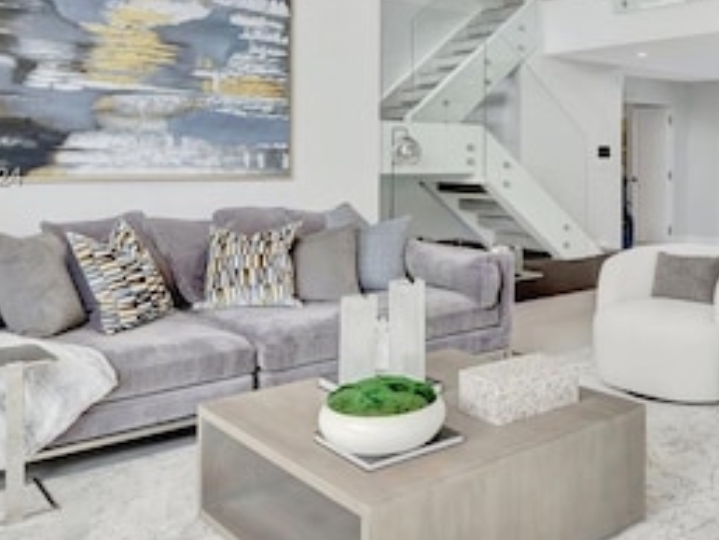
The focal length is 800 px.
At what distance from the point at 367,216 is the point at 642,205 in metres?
6.37

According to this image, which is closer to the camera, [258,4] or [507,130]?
[258,4]

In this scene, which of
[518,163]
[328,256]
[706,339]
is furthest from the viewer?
[518,163]

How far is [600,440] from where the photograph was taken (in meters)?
2.45

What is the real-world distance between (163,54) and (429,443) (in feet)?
11.0

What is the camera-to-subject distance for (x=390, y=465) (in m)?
2.26

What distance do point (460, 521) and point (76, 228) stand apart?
9.70 ft

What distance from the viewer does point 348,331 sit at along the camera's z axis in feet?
9.15

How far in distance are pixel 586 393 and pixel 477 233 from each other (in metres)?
5.65

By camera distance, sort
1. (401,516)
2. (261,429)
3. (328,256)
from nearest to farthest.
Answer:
(401,516) < (261,429) < (328,256)

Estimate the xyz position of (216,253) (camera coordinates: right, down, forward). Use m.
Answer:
(-0.70, -0.11, 4.53)

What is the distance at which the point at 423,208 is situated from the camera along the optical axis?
27.1ft

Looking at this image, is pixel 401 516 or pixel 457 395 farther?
pixel 457 395

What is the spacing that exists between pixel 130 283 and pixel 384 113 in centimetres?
322

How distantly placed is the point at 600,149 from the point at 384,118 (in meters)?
3.07

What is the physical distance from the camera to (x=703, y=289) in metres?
4.02

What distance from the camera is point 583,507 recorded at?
2.45 metres

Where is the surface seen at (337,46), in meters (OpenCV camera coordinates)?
(-0.13, -1.53, 5.48)

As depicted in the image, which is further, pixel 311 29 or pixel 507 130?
pixel 507 130

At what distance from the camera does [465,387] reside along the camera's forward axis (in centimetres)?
260

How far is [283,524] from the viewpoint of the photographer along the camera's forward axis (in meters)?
2.79

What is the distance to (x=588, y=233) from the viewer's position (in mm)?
8275

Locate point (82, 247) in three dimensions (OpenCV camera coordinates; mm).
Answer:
(-1226, -132, 4167)
